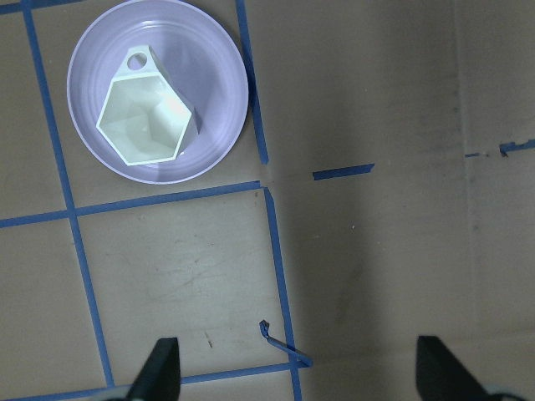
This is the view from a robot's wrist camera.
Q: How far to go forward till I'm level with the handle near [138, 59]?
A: 22.3 centimeters
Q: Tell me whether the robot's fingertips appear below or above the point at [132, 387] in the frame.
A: above
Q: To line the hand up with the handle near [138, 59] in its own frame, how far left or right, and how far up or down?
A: left: 13.7 centimeters, up: 17.0 centimeters
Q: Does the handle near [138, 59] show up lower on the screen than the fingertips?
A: no
